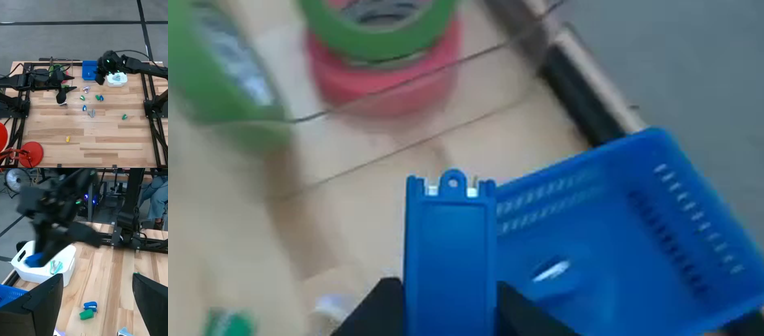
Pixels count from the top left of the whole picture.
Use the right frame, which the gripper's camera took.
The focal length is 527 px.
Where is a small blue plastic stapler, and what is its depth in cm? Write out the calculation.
Position in the image: (450, 283)
Edges: (403, 279), (496, 279)
Span in pixels = 496 - 403 = 93 px
Actual span ≈ 1.7 cm
Distance from the camera = focal length · actual span / span in pixels = 527 · 1.7 / 93 = 9.6 cm
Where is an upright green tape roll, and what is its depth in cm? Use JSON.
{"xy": [207, 48], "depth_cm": 28.2}
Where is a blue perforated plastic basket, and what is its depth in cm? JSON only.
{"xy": [653, 244], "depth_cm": 33.4}
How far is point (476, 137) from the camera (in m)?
0.379
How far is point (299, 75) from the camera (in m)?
0.408
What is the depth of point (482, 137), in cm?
37.9
